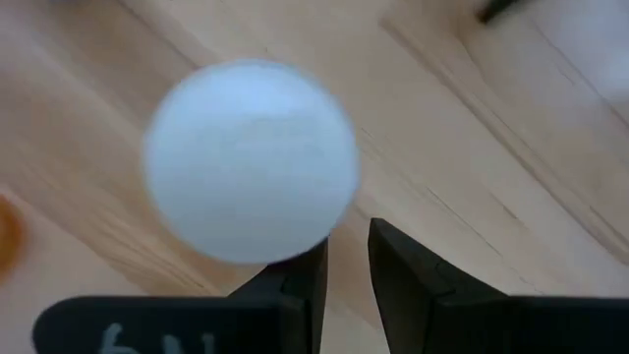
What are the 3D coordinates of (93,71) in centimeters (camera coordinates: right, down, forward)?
(-9.0, -4.3, 12.6)

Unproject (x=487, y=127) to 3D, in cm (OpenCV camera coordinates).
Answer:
(9.1, -2.8, 17.3)

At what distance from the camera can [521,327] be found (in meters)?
0.04

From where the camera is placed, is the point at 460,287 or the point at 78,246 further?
the point at 78,246

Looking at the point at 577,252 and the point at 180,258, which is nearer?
the point at 180,258

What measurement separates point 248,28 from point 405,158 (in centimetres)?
9.5

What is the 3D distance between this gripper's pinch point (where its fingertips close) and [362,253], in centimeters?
4.1

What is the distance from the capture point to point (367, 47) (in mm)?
159

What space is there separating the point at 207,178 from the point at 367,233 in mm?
96

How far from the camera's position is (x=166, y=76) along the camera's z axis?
132mm

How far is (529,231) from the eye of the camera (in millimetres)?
173

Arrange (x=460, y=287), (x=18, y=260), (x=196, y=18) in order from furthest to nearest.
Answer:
(x=196, y=18), (x=18, y=260), (x=460, y=287)

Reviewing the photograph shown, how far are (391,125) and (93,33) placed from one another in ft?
0.44

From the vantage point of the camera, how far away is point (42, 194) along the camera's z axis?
117 millimetres

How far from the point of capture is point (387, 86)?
0.522ft

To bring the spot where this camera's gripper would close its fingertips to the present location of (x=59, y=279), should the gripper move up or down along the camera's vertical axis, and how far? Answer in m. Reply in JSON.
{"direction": "down", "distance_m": 0.018}

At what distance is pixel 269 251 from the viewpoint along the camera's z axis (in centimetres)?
6.9

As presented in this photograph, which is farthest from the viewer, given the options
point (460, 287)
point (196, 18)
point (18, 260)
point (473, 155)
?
point (473, 155)

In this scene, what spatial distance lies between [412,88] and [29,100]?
0.534 feet

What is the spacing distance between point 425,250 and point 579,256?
0.16 meters

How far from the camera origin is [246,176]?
68mm

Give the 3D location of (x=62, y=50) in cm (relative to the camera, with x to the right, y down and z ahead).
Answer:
(-10.0, -5.0, 12.4)

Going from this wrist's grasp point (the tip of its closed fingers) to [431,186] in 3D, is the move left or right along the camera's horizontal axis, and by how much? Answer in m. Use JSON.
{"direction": "right", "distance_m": 0.046}

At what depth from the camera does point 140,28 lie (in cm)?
13.2

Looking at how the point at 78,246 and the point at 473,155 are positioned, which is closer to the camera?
the point at 78,246

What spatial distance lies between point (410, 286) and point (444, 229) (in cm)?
9.5

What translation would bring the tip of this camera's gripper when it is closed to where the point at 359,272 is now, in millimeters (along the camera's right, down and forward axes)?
(7, 24, 36)
